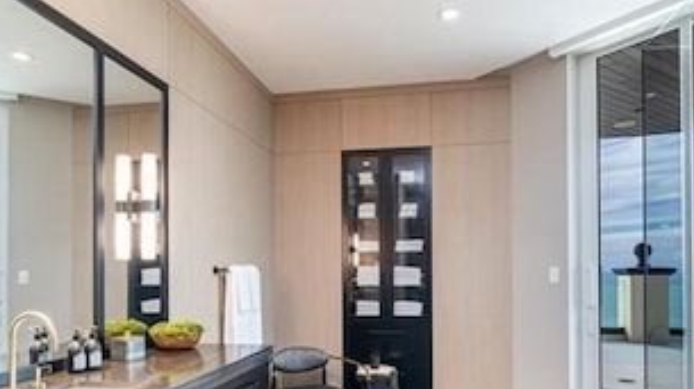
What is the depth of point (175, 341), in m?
2.561
